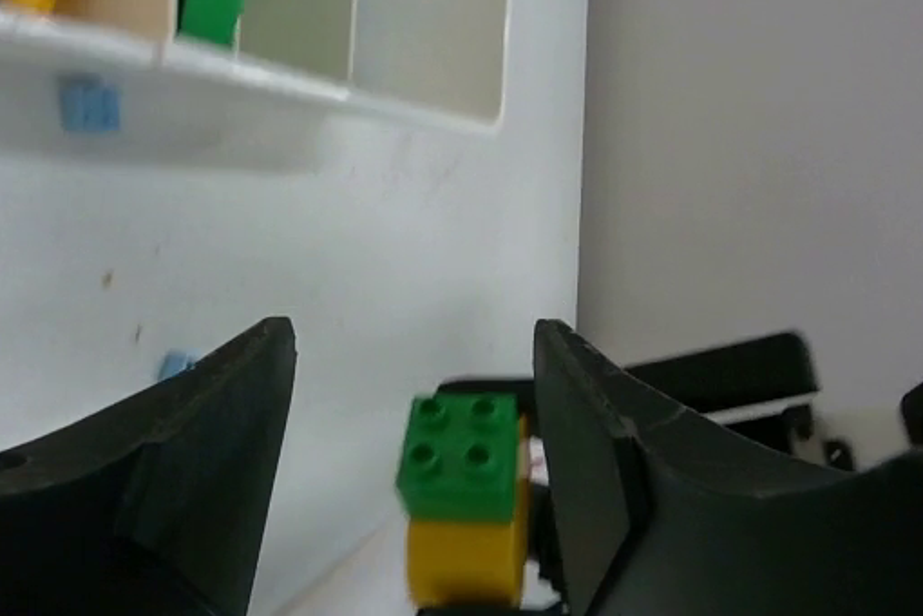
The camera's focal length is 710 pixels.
[request] Left of the end effector or right of it, where's the yellow brick at x=469, y=555? Return JSON.
[reply] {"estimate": "right"}
[request] How far across, left or right, is the green brick at x=460, y=455 from the jaws in centimetres? Return JSON. Positive means left.
[reply] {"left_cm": -0.9}
